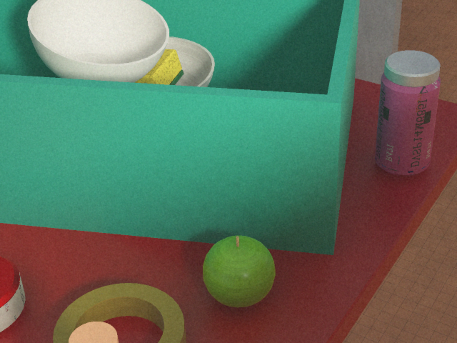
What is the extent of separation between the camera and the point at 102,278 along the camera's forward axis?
2.504ft

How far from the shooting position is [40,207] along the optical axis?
814 millimetres

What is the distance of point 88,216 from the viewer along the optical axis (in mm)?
808

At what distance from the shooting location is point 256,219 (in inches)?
30.29

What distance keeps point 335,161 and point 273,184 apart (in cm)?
6.4

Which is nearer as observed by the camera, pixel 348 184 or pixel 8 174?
pixel 8 174

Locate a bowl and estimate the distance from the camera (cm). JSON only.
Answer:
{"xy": [98, 38], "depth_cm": 89.3}

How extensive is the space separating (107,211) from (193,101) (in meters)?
0.164

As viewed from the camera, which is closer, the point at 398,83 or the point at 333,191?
the point at 333,191

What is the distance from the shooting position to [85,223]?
2.673ft

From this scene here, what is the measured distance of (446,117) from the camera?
968mm

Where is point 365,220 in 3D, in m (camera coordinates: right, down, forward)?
(0.139, 0.050, 0.818)

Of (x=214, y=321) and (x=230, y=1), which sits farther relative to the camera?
(x=230, y=1)

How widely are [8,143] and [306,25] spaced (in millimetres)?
384

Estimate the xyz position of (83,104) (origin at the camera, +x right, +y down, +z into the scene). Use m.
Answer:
(-0.131, -0.060, 0.729)

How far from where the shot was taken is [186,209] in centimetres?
77.9

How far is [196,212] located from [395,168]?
0.231m

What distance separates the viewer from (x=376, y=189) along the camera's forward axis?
2.816ft
